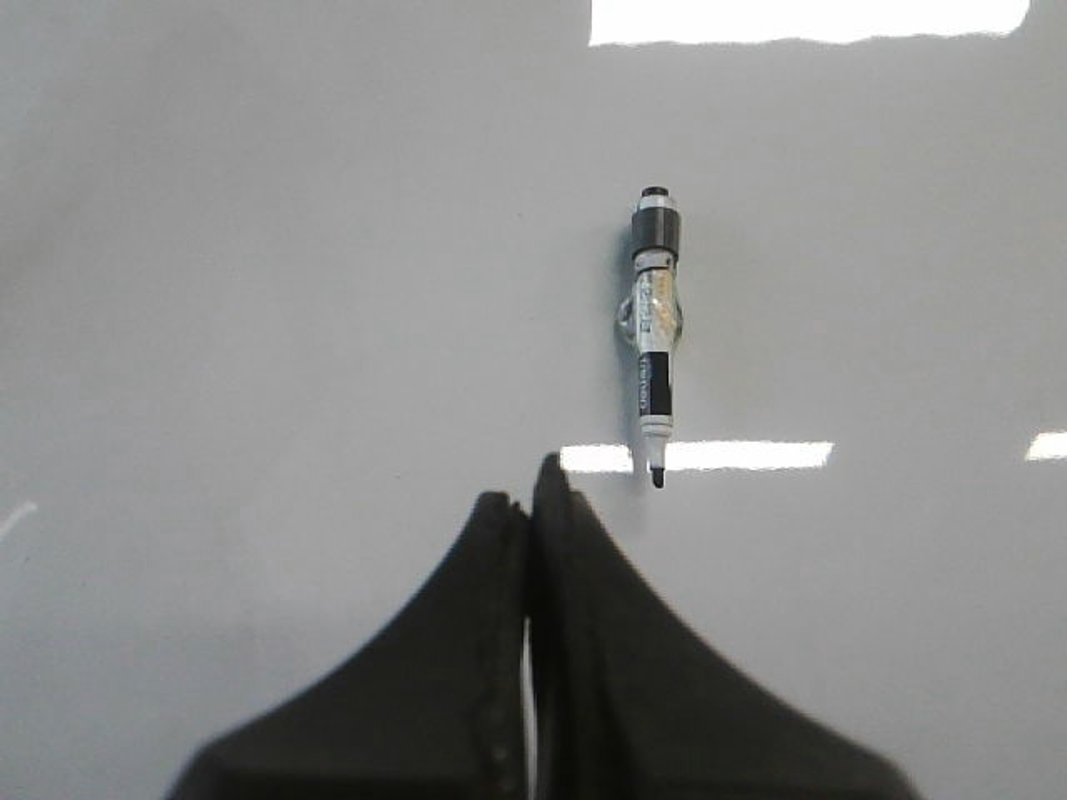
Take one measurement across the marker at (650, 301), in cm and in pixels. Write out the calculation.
Actual size ~ 13.1 cm
Edges: (650, 187), (650, 472)
Apparent size = 472 - 187 = 285 px
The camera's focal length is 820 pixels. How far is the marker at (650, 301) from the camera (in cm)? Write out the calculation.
Depth = focal length * actual size / apparent size = 820 * 13.1 / 285 = 37.7 cm
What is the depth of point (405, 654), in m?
0.08
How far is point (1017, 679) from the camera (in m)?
0.36
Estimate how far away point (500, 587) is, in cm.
9.3
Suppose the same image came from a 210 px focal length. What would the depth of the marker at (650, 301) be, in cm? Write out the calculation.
Depth = focal length * actual size / apparent size = 210 * 13.1 / 285 = 9.7 cm
